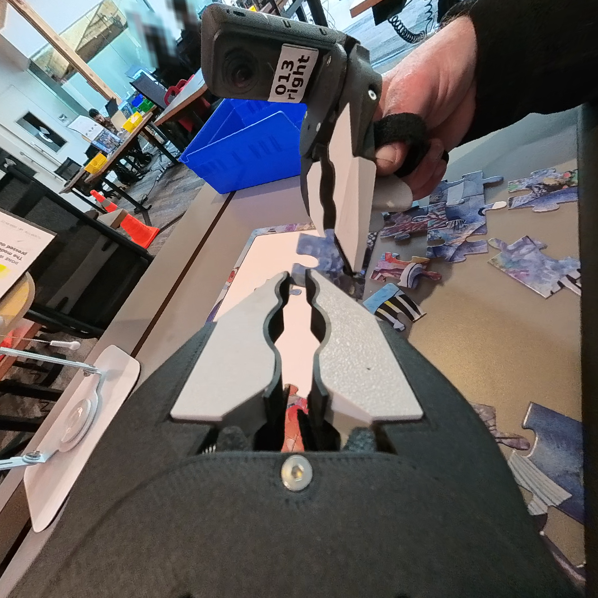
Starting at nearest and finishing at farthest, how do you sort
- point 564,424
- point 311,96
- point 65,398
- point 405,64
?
point 564,424
point 405,64
point 311,96
point 65,398

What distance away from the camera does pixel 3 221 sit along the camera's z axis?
1.030ft

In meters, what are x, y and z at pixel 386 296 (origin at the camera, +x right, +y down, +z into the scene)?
(0.083, -0.002, 0.236)

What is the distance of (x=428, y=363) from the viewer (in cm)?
7.8

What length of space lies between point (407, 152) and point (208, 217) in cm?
46.7

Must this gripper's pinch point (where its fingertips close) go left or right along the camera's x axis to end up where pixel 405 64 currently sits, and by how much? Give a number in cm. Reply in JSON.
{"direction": "right", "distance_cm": 7.5}

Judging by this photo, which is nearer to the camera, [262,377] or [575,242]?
[262,377]

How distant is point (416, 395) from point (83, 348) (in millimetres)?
3294

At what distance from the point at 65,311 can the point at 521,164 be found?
1.573 meters

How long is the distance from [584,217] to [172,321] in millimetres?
480

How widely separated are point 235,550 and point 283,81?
250 mm

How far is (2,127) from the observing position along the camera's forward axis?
15.004 feet

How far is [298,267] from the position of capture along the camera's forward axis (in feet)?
0.484

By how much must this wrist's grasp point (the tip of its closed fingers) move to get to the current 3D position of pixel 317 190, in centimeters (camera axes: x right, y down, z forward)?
(1.4, -6.6, 3.6)

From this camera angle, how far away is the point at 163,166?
465.2cm

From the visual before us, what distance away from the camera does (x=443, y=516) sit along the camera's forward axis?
4.4cm

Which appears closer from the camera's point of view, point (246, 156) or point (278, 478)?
point (278, 478)

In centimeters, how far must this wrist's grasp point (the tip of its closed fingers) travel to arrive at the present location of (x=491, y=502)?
12.3

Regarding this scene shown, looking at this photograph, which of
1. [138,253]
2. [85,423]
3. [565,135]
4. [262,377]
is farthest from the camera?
[138,253]

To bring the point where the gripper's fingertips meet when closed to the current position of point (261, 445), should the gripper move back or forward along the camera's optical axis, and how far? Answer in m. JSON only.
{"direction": "forward", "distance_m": 0.068}

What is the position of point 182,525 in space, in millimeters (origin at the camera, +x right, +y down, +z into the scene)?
(-20, 38, 43)

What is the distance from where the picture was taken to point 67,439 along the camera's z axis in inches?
14.50

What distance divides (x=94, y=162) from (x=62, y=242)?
11.097ft

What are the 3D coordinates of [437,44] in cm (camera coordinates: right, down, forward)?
(9.7, -17.7, 17.5)

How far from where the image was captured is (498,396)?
16.2cm

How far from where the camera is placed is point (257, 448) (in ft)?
0.721

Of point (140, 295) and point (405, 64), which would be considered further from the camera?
point (140, 295)
